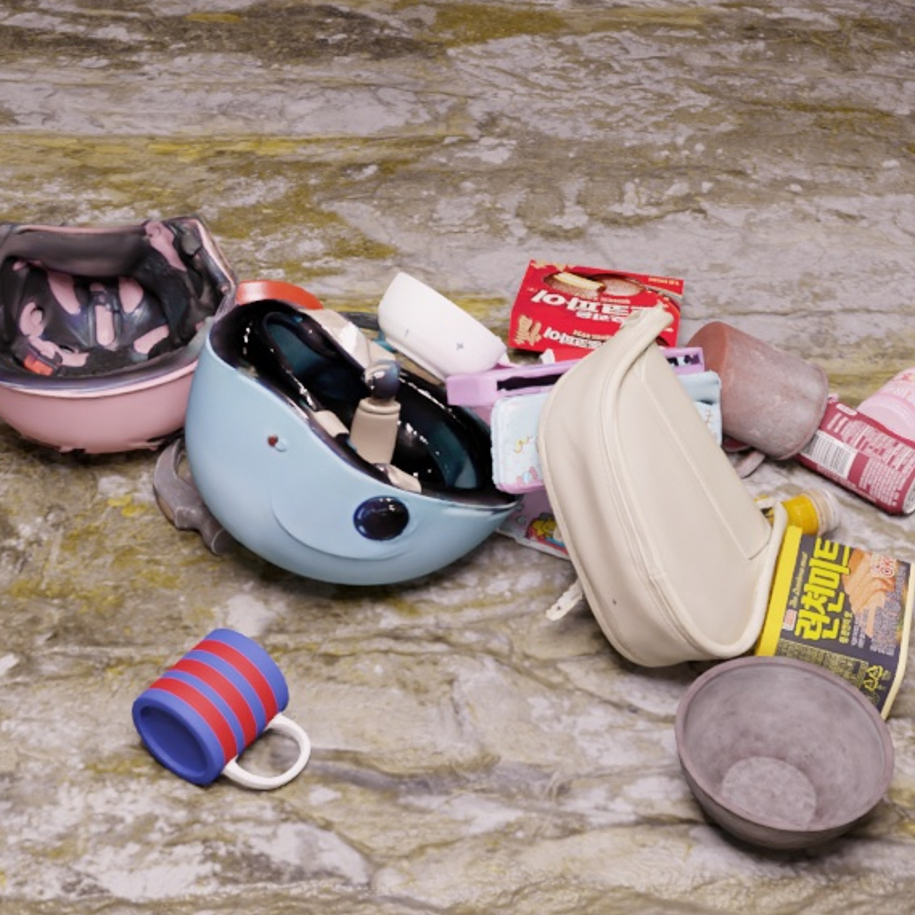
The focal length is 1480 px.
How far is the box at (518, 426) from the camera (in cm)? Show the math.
Edges: (450, 404), (701, 349)
Actual size ≈ 20.0 cm
Size in the image = √((701 - 450)² + (404 - 349)²) = 257 px
Depth = focal length × actual size / size in the image = 1480 × 20.0 / 257 = 115.2 cm
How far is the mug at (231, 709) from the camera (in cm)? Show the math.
Edges: (175, 661), (280, 786)
Actual size ≈ 11.1 cm
Size in the image = √((280 - 175)² + (786 - 661)²) = 163 px
Depth = focal length × actual size / size in the image = 1480 × 11.1 / 163 = 100.8 cm
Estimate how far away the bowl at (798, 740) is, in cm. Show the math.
Edges: (676, 752), (893, 752)
Actual size ≈ 14.7 cm
Size in the image = 893 - 676 = 217 px
Depth = focal length × actual size / size in the image = 1480 × 14.7 / 217 = 100.3 cm
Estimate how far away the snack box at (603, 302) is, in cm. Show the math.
Edges: (511, 306), (679, 324)
Actual size ≈ 16.0 cm
Size in the image = √((679 - 511)² + (324 - 306)²) = 169 px
Depth = focal length × actual size / size in the image = 1480 × 16.0 / 169 = 140.1 cm
